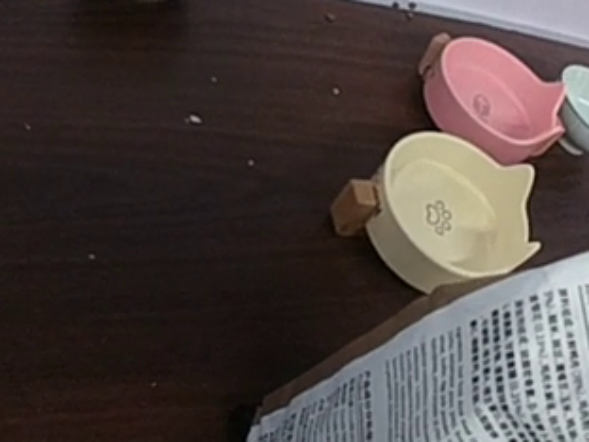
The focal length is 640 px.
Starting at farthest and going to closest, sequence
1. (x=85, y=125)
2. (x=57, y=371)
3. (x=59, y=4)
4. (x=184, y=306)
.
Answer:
1. (x=59, y=4)
2. (x=85, y=125)
3. (x=184, y=306)
4. (x=57, y=371)

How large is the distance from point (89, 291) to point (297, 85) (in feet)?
0.846

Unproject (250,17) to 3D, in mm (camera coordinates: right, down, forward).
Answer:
(-42, -186, 562)

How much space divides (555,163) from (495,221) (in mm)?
182

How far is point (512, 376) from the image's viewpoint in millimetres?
183

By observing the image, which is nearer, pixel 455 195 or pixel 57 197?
pixel 57 197

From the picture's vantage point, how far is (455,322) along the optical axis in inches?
8.47

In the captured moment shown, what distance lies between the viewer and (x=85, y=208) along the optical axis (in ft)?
1.332

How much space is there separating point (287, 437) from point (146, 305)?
139 millimetres

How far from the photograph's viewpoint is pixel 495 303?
20.2cm

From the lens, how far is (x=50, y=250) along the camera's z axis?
0.383 meters

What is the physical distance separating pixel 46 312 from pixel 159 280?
0.250 feet

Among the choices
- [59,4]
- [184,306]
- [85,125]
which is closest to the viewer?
[184,306]

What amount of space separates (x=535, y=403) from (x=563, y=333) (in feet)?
0.079

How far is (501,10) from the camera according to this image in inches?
29.06

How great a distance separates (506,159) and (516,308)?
37.3 centimetres

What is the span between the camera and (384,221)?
43.9cm

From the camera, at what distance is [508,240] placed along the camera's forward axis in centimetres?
46.7

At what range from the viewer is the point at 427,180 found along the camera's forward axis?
49.2 centimetres

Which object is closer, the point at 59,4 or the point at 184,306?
the point at 184,306

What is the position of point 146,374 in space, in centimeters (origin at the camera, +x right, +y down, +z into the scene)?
(-8.9, 9.2, 36.5)

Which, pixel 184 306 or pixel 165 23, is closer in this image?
pixel 184 306

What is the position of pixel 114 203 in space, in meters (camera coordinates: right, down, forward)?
(-0.121, -0.011, 0.417)
